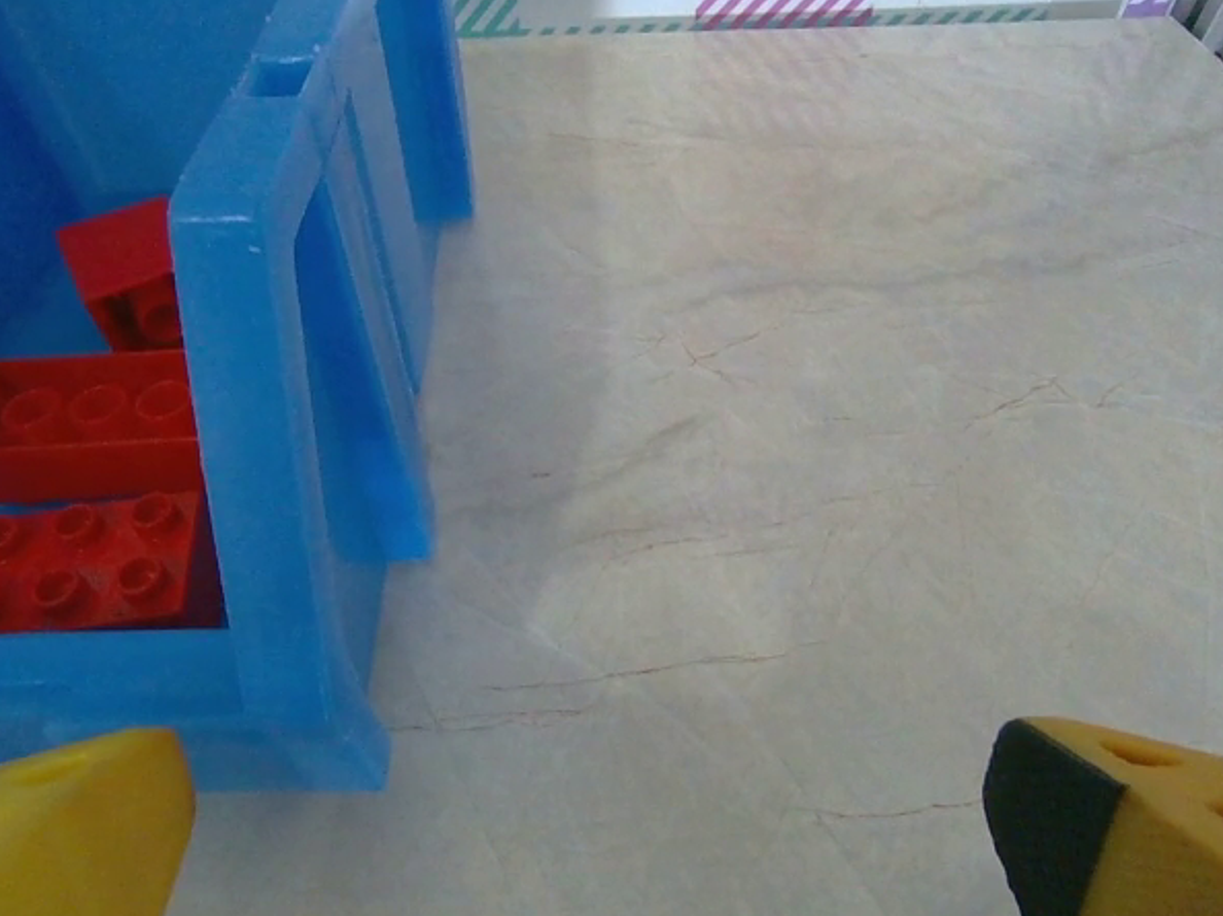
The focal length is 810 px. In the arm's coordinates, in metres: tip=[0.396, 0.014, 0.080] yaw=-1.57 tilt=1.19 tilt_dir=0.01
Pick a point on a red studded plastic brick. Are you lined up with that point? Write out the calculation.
Red studded plastic brick: at (85, 425)
Spot straight below the gripper: (596, 913)
Gap right in the image ≈ -0.119 m
Gap up in the image ≈ 0.097 m
Image right, in the arm's axes = (cos(yaw), sin(yaw)) = (cos(-1.57), sin(-1.57)) = (0.001, -1.000)
Image up, in the arm's axes = (-sin(yaw), cos(yaw)) = (1.000, 0.001)
Move = gap right * image right + gap up * image up = -0.119 * (0.001, -1.000) + 0.097 * (1.000, 0.001) = (0.097, 0.119) m
Goal = tip + move = (0.396, 0.014) + (0.097, 0.119) = (0.493, 0.133) m
Distance to move = sqrt(0.097^2 + 0.119^2) = 0.154 m
Lined up (within 0.02 m)? 0.154 >= 0.02, so no
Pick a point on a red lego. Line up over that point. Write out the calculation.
Red lego: at (118, 254)
Spot straight below the gripper: (596, 913)
Gap right in the image ≈ -0.127 m
Gap up in the image ≈ 0.150 m
Image right, in the arm's axes = (cos(yaw), sin(yaw)) = (cos(-1.57), sin(-1.57)) = (0.001, -1.000)
Image up, in the arm's axes = (-sin(yaw), cos(yaw)) = (1.000, 0.001)
Move = gap right * image right + gap up * image up = -0.127 * (0.001, -1.000) + 0.150 * (1.000, 0.001) = (0.150, 0.127) m
Goal = tip + move = (0.396, 0.014) + (0.150, 0.127) = (0.546, 0.141) m
Distance to move = sqrt(0.150^2 + 0.127^2) = 0.197 m
Lined up before the move (within 0.02 m)? 0.197 >= 0.02, so no
